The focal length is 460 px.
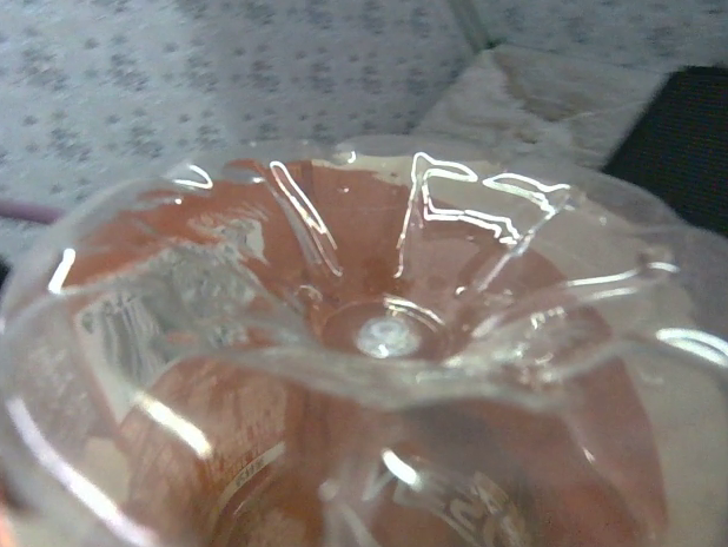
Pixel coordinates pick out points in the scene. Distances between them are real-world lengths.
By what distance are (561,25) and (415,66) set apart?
0.747 ft

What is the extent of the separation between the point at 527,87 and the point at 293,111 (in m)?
0.339

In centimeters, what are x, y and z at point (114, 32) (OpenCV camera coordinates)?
(-29.3, -28.3, 53.3)

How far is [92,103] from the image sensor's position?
0.557 meters

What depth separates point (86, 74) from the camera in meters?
0.540

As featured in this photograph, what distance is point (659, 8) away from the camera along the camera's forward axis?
480 millimetres

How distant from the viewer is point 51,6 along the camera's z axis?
49.5 cm

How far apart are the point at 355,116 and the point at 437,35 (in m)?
0.187

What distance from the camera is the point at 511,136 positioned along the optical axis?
0.624 metres

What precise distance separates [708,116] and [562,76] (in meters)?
0.247

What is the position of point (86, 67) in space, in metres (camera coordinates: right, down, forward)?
(-0.329, -0.243, 0.537)

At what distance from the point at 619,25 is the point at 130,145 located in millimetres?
624

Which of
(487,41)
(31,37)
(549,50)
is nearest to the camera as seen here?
(31,37)

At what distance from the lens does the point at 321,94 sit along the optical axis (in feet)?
2.276

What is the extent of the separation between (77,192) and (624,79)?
712mm

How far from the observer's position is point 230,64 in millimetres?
611

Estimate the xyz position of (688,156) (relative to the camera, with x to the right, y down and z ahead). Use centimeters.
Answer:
(28.9, -10.5, 40.7)

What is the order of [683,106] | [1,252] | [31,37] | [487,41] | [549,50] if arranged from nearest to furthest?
[683,106], [31,37], [1,252], [549,50], [487,41]

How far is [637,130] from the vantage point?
44.6 cm

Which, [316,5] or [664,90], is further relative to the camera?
[316,5]

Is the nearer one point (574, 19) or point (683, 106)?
point (683, 106)

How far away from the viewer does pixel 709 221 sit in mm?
374

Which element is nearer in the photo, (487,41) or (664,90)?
(664,90)
